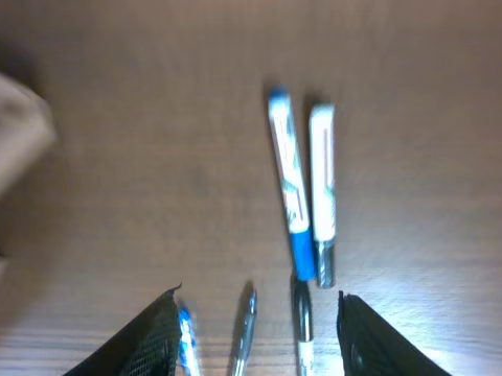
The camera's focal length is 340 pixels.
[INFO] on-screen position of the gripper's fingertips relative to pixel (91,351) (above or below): above
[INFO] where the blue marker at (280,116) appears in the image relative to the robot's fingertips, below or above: above
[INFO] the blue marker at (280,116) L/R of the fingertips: right
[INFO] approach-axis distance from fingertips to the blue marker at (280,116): 17.0 centimetres
